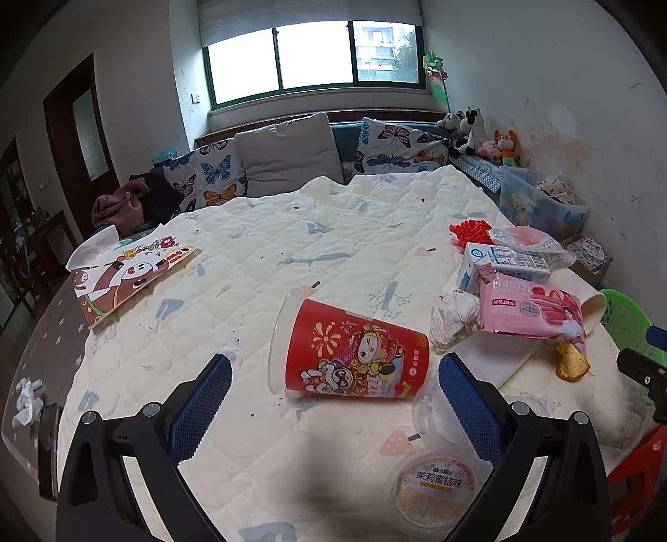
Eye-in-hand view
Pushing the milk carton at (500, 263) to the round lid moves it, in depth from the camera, closer
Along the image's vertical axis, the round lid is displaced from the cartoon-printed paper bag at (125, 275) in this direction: down.
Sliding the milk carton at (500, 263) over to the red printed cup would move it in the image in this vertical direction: down.
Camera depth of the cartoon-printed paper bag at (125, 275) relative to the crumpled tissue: farther.
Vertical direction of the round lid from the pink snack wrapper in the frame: down
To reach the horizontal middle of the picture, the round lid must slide left.
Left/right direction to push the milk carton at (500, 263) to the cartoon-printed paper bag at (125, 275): left.
